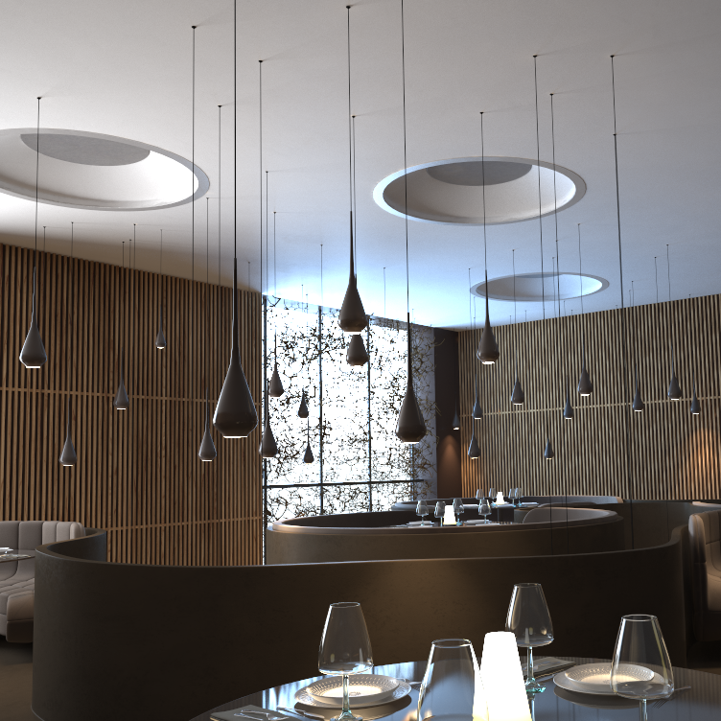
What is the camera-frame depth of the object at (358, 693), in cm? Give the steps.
Edge pixels: (294, 696), (410, 686)
Physical size across the view ≈ 33.1 cm
Apparent size = √((410 − 294)² + (696 − 686)²) = 116 px
Focal length ≈ 850 px
Depth = focal length × physical size ÷ apparent size = 850 × 33.1 ÷ 116 = 242.5 cm
